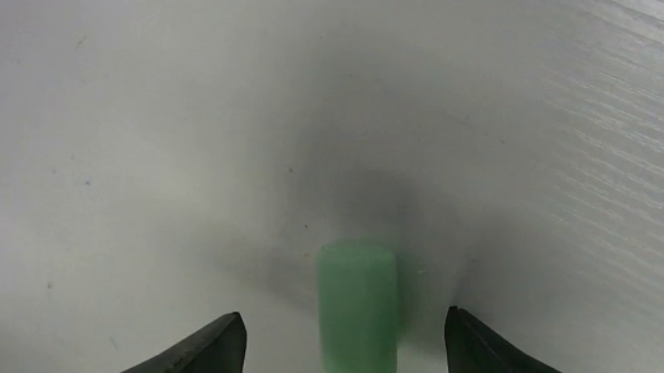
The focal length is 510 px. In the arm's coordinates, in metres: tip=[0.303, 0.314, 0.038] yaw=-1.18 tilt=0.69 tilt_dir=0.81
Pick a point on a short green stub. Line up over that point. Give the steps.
Short green stub: pixel (358, 311)
Going straight down, the gripper lands at: (344, 321)
Error right in the image ~ 0.005 m
Error up in the image ~ 0.005 m
Image right, in the arm's axes = (cos(yaw), sin(yaw)) = (cos(-1.18), sin(-1.18)) = (0.381, -0.925)
Image up, in the arm's axes = (-sin(yaw), cos(yaw)) = (0.925, 0.381)
Move = error right * image right + error up * image up = 0.005 * (0.381, -0.925) + 0.005 * (0.925, 0.381) = (0.007, -0.003) m
New position = tip + move = (0.303, 0.314) + (0.007, -0.003) = (0.310, 0.311) m
Length of the move = sqrt(0.007**2 + (-0.003)**2) = 0.008 m
Already lined up (within 0.02 m)? 0.008 < 0.02, so yes
